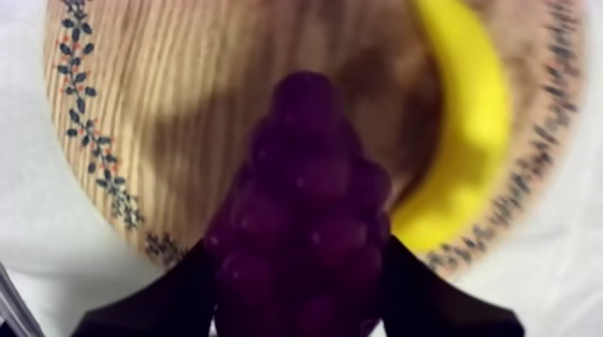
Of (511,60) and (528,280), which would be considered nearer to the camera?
(511,60)

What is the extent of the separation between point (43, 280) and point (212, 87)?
0.729 feet

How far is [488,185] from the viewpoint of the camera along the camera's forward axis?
0.149 metres

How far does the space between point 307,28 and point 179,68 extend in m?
0.062

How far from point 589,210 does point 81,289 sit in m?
0.392

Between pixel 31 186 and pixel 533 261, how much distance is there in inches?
14.13

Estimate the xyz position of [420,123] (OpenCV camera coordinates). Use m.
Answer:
(0.054, -0.023, 0.167)

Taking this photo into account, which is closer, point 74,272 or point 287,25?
point 287,25

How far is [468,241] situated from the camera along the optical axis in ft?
0.644

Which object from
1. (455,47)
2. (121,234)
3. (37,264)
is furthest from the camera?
(37,264)

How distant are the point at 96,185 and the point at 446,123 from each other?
0.185 metres

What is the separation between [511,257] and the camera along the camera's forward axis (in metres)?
0.212

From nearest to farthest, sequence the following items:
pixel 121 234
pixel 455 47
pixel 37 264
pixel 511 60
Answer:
pixel 455 47
pixel 511 60
pixel 121 234
pixel 37 264

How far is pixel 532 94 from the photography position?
0.160 meters

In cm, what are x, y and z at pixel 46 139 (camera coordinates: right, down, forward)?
(-15.9, -1.8, 16.5)

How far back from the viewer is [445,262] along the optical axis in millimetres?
202

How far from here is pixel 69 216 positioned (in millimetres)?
187

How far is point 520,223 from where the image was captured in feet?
0.651

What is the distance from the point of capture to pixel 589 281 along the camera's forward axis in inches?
9.34

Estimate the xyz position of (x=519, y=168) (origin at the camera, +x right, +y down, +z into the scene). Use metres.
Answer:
(0.122, -0.001, 0.178)

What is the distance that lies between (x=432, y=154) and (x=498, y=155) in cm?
3.9

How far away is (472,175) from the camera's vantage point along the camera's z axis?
0.485 ft

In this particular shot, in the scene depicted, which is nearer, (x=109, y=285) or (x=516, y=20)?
(x=516, y=20)
